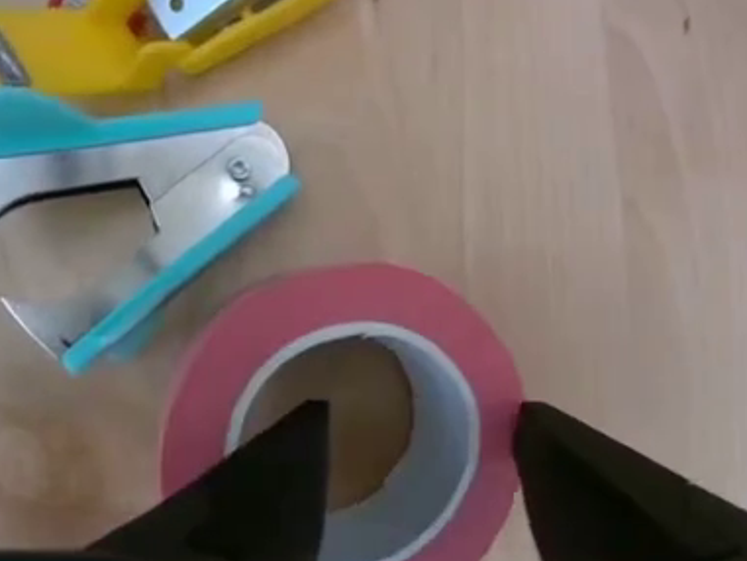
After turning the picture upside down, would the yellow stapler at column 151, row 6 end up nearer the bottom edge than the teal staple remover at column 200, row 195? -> Yes
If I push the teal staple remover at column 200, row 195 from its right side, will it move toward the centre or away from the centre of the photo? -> Away from the centre
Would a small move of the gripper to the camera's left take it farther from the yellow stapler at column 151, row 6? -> No
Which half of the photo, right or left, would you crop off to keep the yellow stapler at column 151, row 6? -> Right
